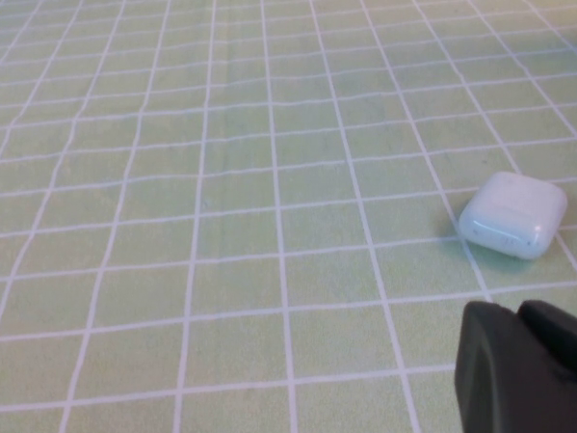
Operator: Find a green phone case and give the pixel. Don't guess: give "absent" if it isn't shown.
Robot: absent
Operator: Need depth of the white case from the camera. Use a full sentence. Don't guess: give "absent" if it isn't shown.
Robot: In camera coordinates, the white case has a depth of 0.291 meters.
